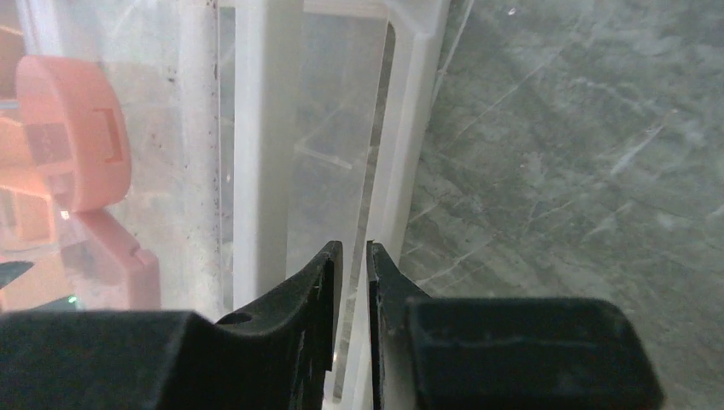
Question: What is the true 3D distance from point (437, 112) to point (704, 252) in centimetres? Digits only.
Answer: 8.9

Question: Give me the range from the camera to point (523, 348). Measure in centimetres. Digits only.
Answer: 3.1

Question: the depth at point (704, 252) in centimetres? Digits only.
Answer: 9.9

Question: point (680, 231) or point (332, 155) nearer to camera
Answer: point (680, 231)

